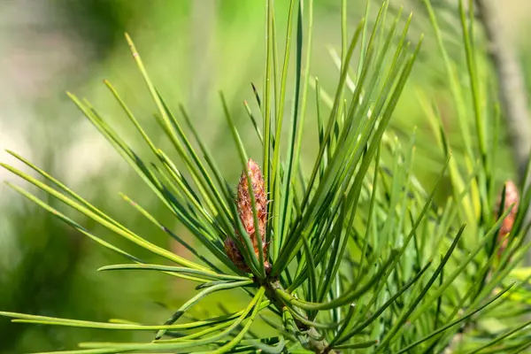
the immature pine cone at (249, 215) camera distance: 23.9 centimetres.
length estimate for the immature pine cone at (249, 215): 3.1 centimetres.
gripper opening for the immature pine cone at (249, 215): 0.8 centimetres.
